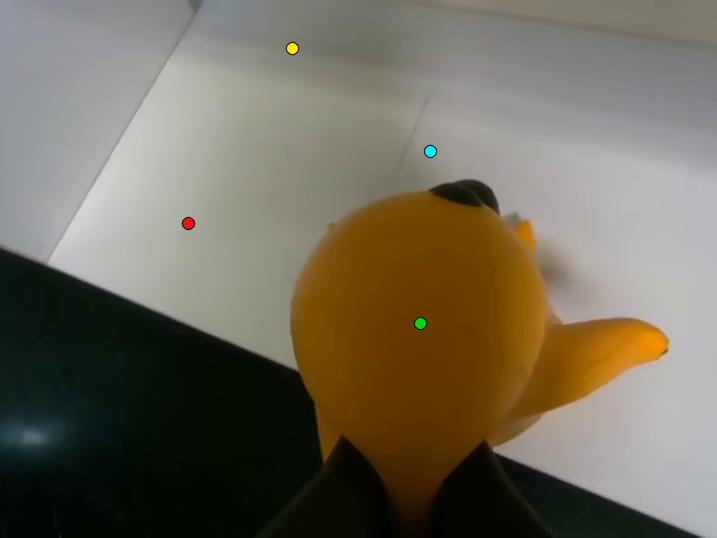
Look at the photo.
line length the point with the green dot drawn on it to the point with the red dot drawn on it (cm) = 18.9
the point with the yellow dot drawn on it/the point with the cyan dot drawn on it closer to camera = point with the cyan dot drawn on it
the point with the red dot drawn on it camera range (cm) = 23.9
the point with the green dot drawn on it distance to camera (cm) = 7.7
